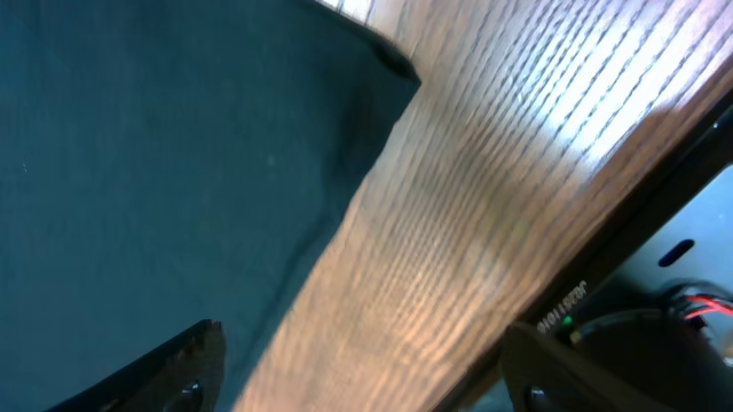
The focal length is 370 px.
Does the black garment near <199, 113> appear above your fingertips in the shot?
Yes.
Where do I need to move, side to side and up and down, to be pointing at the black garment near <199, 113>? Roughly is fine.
Left by 74 millimeters / up by 39 millimeters.
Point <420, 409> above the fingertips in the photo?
No.
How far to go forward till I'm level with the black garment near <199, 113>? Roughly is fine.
Around 95 millimeters.
